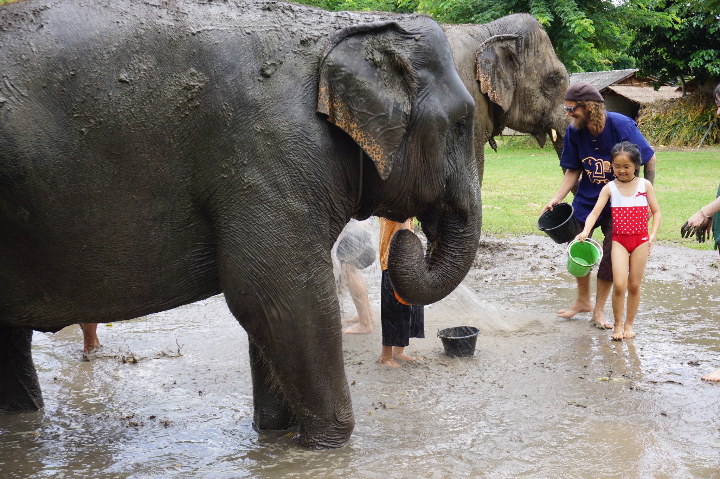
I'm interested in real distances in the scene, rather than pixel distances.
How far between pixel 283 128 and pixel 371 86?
0.44m

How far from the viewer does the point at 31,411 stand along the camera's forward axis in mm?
4020

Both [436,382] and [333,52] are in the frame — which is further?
[436,382]

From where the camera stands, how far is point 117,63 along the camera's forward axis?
2.78 m

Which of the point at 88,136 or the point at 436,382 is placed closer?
the point at 88,136

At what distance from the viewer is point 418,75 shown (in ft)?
10.5

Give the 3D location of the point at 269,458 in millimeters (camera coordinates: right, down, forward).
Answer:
(-442, 1073, 3346)

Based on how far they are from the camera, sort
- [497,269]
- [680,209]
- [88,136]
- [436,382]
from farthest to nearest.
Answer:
[680,209], [497,269], [436,382], [88,136]

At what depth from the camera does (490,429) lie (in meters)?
3.66

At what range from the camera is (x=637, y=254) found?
531 cm

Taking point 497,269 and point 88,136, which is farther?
point 497,269

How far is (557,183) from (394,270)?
43.2 feet

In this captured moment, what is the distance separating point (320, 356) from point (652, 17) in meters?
25.2

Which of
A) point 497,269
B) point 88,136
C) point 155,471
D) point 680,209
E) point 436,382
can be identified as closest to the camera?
point 88,136

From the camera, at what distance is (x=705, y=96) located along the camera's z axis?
90.8ft

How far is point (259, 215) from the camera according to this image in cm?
293

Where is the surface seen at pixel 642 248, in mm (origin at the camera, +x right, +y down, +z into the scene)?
(2191, 72, 5301)

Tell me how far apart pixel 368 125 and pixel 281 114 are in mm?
387

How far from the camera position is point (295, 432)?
3639mm

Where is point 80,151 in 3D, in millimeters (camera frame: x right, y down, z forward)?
(-1118, -352, 2732)

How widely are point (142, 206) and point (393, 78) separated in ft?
4.10

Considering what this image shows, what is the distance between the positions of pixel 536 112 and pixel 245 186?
457 cm

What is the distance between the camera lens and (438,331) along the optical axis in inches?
210
